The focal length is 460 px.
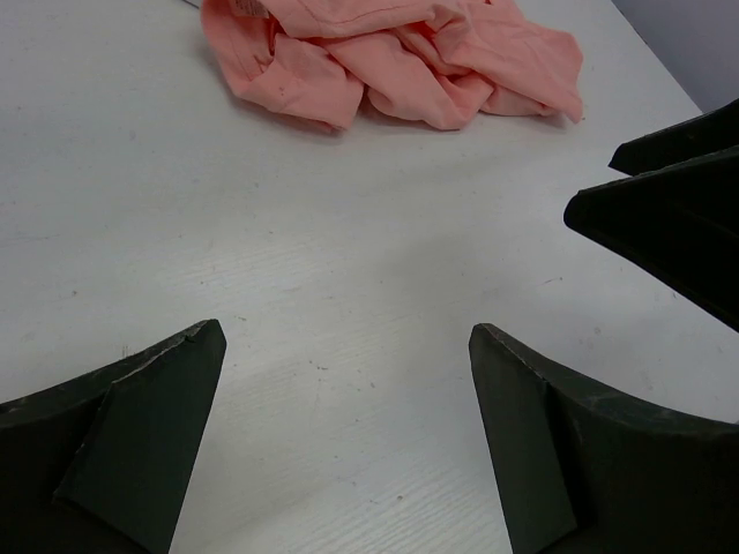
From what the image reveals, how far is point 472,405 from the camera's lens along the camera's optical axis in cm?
29.5

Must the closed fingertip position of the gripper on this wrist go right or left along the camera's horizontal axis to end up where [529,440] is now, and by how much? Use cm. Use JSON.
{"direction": "right", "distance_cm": 4.2}

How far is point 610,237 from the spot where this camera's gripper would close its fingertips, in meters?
0.10

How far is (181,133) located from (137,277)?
0.375 feet

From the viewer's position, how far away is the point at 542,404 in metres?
0.09

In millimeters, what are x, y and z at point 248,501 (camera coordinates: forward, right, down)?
(236, -59, 116)

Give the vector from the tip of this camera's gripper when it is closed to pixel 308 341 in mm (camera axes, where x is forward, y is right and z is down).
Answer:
(132, -27, 20)

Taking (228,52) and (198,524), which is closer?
(198,524)

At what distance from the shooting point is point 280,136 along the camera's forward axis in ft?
1.12

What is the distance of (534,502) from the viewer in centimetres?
9.5

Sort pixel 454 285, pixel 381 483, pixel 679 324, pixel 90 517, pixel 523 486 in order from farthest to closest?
1. pixel 679 324
2. pixel 454 285
3. pixel 381 483
4. pixel 523 486
5. pixel 90 517

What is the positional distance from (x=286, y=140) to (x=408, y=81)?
0.11m

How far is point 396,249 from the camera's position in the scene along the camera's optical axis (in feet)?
1.08

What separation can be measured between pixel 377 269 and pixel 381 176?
8.2 centimetres

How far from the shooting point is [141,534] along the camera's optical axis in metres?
0.10

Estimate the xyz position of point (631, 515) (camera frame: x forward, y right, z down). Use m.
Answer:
(0.064, 0.038, 0.033)

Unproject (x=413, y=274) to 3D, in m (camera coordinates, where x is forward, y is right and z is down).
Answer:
(0.324, 0.038, -0.005)

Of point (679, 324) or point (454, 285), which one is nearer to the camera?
point (454, 285)

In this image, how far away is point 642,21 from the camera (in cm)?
62.1

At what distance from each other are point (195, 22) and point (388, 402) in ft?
1.09

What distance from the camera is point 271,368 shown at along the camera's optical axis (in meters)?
0.27

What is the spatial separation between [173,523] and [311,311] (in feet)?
0.59

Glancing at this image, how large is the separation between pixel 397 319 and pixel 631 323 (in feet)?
0.66

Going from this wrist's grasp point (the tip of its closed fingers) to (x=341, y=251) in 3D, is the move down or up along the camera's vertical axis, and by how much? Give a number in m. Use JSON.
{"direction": "up", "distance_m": 0.038}

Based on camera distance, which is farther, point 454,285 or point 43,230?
point 454,285

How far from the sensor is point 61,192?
0.28 meters

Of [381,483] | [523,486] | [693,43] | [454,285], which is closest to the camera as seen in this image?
[523,486]
